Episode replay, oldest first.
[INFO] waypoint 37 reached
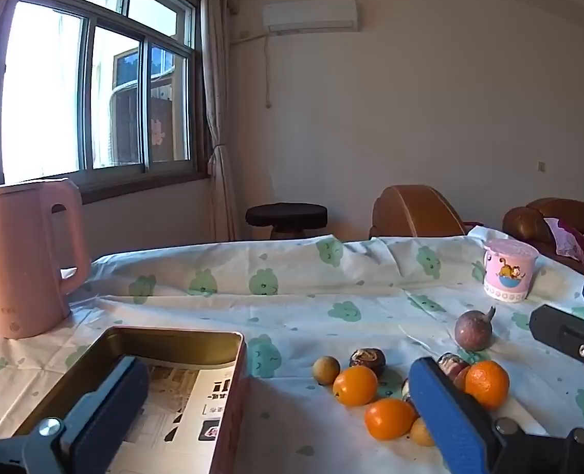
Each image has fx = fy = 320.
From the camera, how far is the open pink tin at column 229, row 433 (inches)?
7.0 in.
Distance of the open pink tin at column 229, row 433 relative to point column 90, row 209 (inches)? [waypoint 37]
55.6 in.
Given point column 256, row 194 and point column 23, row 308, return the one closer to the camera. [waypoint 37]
Point column 23, row 308.
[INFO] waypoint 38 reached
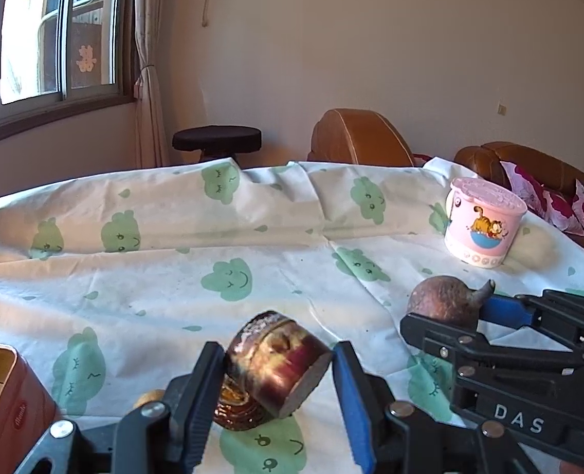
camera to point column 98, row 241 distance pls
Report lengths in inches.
11.1 in.
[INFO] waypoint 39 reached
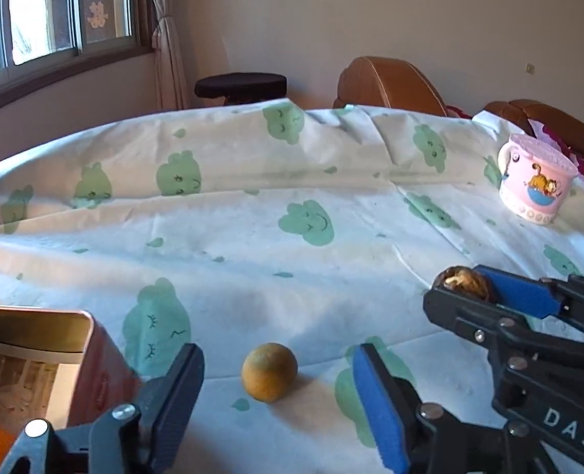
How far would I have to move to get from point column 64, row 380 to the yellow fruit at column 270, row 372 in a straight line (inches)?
4.7 in.
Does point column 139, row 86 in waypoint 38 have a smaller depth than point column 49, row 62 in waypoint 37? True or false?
False.
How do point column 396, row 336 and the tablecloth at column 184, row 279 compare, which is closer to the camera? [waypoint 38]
Point column 396, row 336.
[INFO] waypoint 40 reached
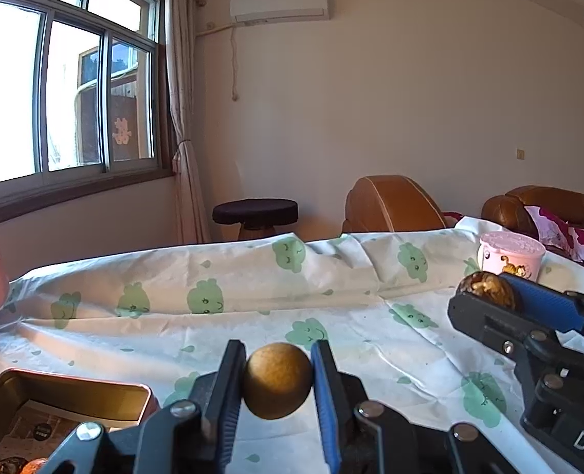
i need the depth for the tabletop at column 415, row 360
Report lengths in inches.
10.3 in.
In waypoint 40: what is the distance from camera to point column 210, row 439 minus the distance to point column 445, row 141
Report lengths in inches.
-86.8 in.
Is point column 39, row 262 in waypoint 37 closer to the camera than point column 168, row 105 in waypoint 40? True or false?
True.
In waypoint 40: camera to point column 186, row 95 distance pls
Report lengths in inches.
82.4 in.
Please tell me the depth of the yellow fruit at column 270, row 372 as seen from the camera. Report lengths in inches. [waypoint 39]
5.1 in.
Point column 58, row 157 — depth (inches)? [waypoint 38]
48.3 in.
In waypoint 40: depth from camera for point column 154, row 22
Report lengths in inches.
73.6 in.
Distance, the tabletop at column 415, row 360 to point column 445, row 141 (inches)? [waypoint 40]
97.6 in.
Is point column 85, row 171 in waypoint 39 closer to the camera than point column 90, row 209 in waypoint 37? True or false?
True.
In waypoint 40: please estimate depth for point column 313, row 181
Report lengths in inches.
97.4 in.
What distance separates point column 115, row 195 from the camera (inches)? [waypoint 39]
10.7 in.
